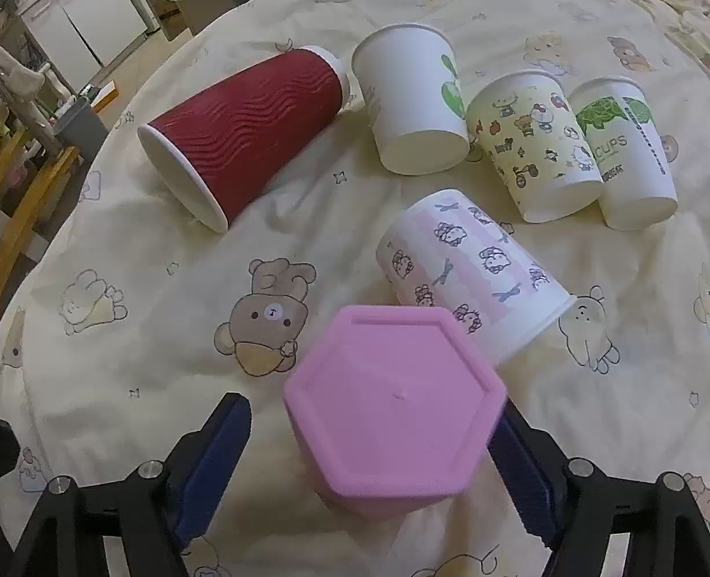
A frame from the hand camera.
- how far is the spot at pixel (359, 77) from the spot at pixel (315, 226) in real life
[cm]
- 10.2 cm
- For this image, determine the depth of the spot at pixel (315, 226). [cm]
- 20.7 cm
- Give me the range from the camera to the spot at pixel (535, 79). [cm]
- 15.2 cm
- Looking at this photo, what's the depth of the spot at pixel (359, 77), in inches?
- 7.8 in
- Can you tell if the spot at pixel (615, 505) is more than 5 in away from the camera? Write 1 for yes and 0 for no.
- 0
